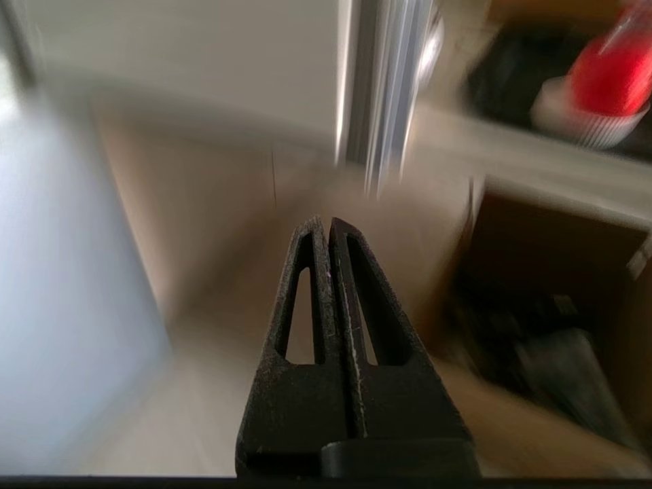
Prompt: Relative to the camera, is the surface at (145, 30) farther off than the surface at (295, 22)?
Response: Yes.

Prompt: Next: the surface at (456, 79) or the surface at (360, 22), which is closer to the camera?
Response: surface at (360, 22)

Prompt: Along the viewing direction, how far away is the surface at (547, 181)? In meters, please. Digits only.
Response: 0.465

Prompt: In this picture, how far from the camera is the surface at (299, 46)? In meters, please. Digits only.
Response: 0.419

